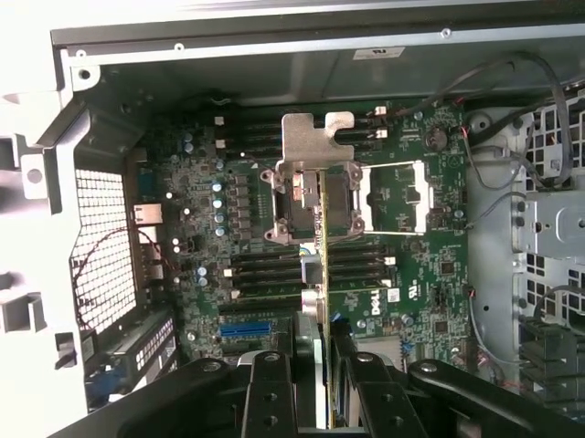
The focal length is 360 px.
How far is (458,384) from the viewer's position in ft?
0.30

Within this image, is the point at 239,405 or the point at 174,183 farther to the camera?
the point at 174,183

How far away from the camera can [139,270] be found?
31.3 centimetres

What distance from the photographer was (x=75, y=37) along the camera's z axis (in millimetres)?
179

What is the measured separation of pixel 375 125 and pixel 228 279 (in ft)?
0.63

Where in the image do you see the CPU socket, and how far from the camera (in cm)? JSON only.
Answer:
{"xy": [340, 201], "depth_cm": 33.6}

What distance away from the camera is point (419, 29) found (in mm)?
185

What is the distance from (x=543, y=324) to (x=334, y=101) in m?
0.26

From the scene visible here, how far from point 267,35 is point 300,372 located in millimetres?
160

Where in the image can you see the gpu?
[320, 237]

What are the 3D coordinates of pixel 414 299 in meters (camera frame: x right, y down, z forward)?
(0.119, 0.074, 0.348)

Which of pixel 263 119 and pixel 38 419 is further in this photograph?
pixel 38 419

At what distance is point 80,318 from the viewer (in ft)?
0.70

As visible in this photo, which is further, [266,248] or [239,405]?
[266,248]

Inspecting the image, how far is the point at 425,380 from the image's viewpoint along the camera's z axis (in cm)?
9.6

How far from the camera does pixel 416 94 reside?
326mm

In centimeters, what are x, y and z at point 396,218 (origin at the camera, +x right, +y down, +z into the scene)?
(9.9, -0.5, 34.1)

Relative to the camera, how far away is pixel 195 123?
0.33 m

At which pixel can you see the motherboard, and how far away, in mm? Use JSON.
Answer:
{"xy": [411, 265], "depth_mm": 346}

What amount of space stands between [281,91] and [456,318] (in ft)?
0.88
